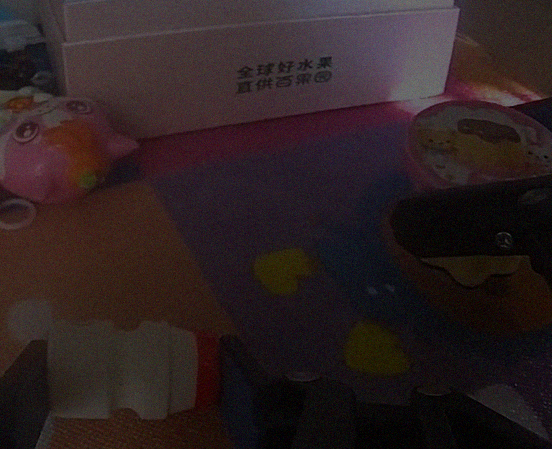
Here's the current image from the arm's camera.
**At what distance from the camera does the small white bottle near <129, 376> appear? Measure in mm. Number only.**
129

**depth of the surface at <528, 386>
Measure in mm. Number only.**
179

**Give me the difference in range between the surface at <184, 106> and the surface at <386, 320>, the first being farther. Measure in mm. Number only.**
61

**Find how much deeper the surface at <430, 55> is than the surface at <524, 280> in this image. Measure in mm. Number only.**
89

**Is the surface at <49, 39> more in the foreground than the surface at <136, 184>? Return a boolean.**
false

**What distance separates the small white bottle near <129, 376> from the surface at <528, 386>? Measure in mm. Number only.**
127

